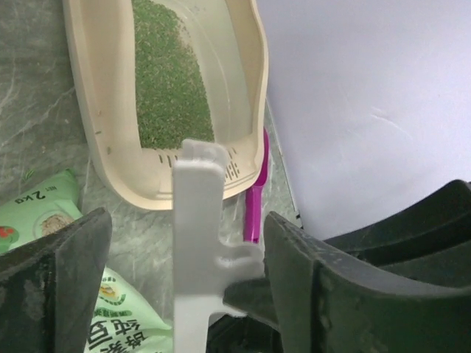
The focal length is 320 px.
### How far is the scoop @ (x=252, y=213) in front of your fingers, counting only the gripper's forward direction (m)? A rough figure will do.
Around 0.23 m

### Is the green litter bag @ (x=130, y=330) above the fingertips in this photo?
No

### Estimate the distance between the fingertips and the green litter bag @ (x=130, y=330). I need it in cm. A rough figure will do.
Around 25 cm

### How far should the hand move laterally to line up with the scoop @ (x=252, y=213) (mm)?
Right: 96 mm

